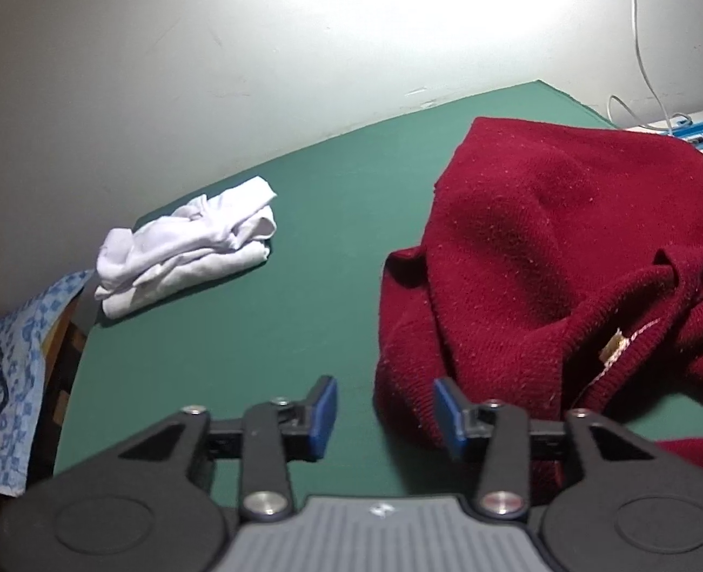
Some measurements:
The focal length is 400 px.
The additional distance from the camera to point (349, 4), beyond point (231, 240), is 68 mm.
Taking depth into account, point (534, 390) and point (123, 14) are 709 mm apart.
Between point (534, 390) and point (243, 374), the greater distance from the camera belongs to point (243, 374).
